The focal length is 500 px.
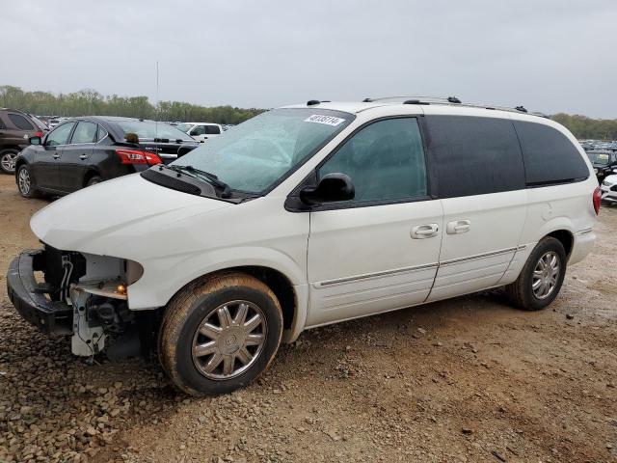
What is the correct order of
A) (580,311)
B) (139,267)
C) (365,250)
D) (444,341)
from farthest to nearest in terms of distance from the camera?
(580,311)
(444,341)
(365,250)
(139,267)

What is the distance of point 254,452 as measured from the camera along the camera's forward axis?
252cm

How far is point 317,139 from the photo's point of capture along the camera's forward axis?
3.21 meters

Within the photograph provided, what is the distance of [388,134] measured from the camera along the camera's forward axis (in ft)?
11.3

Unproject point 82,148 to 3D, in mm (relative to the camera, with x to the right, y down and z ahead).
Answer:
(-3407, -1257, 7527)

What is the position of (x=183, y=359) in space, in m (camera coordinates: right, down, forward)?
(-0.68, 0.70, 2.72)

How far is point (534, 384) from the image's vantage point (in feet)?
11.1

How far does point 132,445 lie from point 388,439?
1.33 metres

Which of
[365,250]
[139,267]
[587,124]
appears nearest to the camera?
[139,267]

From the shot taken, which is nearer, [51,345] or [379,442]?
[379,442]

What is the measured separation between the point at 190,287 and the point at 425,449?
152 centimetres

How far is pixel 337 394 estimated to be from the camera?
3.07 meters

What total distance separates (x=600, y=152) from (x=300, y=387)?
1846 centimetres

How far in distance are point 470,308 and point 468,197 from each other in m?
1.46

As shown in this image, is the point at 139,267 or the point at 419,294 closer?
the point at 139,267

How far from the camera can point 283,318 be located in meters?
3.22

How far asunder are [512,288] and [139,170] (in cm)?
507

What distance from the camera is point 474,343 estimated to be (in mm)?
3953

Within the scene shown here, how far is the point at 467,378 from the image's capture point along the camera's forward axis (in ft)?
11.1

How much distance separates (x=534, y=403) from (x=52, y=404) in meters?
2.86

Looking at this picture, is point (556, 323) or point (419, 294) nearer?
point (419, 294)

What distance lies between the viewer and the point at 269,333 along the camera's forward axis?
299cm

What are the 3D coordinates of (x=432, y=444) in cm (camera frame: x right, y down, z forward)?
(66, 114, 268)
